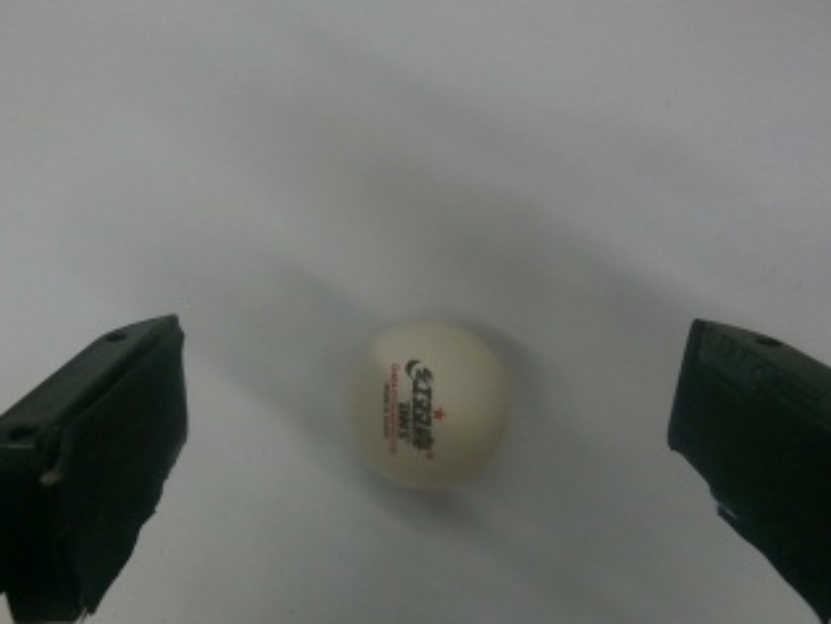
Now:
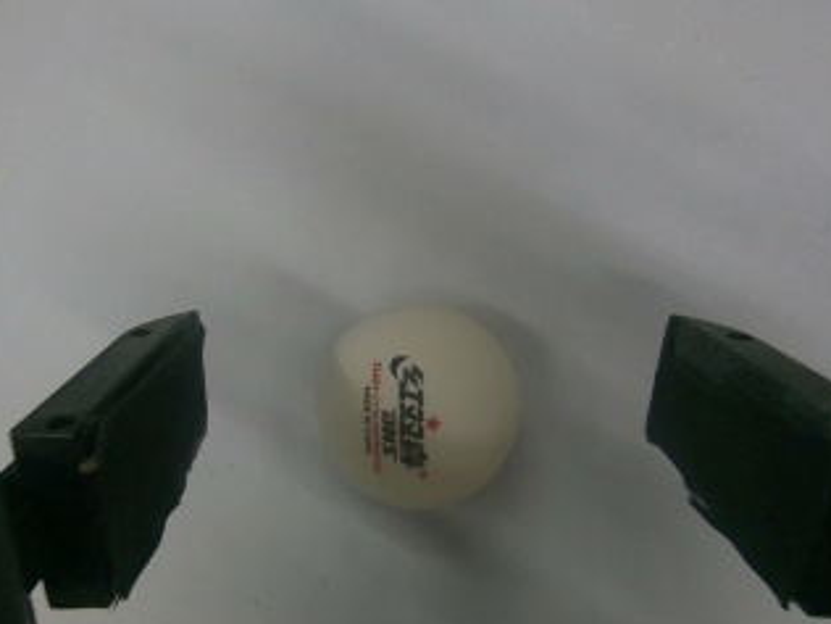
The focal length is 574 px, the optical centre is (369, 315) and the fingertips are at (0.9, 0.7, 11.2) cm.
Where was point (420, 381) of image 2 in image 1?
[430, 380]
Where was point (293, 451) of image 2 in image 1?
[316, 441]
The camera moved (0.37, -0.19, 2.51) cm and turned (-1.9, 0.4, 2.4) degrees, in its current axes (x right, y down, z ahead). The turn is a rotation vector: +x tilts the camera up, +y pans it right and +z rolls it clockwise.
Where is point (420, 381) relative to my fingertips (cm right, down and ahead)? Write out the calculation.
Same point in image 1: (430, 380)
Lens distortion: small
With the camera's turn undone = (430, 380) rotated by (1.9, -0.4, -2.4) degrees = (428, 358)
Disparity in y = 358 - 381 = -23 px
Pixels from centre = 358 - 315 = 43 px
Depth = (focal length * move down - pixels from centre * move ahead) / disparity = (574 * (-0.19) - 43 * 2.51) / (-23) = (-109.06 - 107.93) / (-23) = -216.99 / (-23) = 9.4 cm
Right of the camera = (x - centre x) * depth / focal length = (420 - 369) * 9.4 / 574 = 0.8 cm
Down from the camera = (y - centre y) * depth / focal length = (381 - 315) * 9.4 / 574 = 1.1 cm
Offset = (right, down, depth) - fingertips = (0.8, 1.1, 9.4) - (0.9, 0.7, 11.2) = (-0.1, 0.4, -1.8) cm
Is that point where the fingertips would close? yes
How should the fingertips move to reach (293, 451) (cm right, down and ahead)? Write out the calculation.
Same point in image 1: (316, 441)
Lens distortion: small
With the camera's turn undone = (316, 441) rotated by (1.9, -0.4, -2.4) degrees = (317, 423)
Disparity in y = 423 - 451 = -28 px
Pixels from centre = 423 - 315 = 108 px
Depth = (focal length * move down - pixels from centre * move ahead) / disparity = (574 * (-0.19) - 108 * 2.51) / (-28) = (-109.06 - 271.08) / (-28) = -380.14 / (-28) = 13.6 cm
Right of the camera = (x - centre x) * depth / focal length = (293 - 369) * 13.6 / 574 = -1.8 cm
Down from the camera = (y - centre y) * depth / focal length = (451 - 315) * 13.6 / 574 = 3.2 cm
Offset = (right, down, depth) - fingertips = (-1.8, 3.2, 13.6) - (0.9, 0.7, 11.2) = (-2.7, 2.5, 2.4) cm
Is that point where the fingertips would close? no
